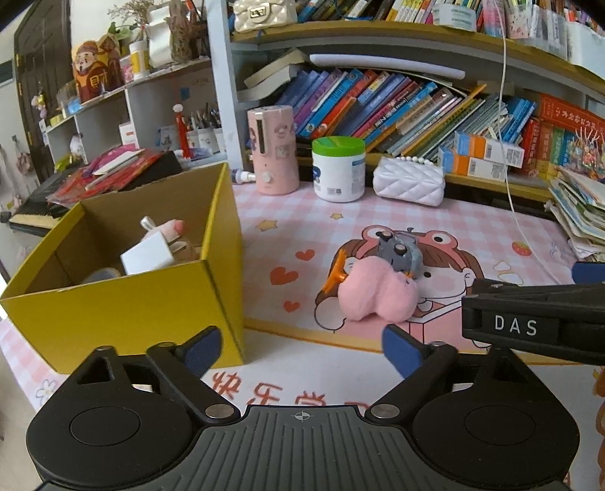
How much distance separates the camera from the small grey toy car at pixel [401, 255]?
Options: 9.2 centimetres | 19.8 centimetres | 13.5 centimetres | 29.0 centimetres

29.0 centimetres

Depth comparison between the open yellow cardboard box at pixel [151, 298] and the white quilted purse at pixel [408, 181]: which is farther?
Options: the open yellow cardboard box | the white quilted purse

the white quilted purse

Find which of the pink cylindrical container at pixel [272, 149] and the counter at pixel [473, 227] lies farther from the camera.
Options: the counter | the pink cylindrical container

the pink cylindrical container

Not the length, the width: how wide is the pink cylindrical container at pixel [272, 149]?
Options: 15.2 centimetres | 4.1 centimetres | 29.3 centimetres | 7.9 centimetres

7.9 centimetres

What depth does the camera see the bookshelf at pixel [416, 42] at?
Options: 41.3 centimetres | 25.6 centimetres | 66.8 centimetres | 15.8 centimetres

41.3 centimetres

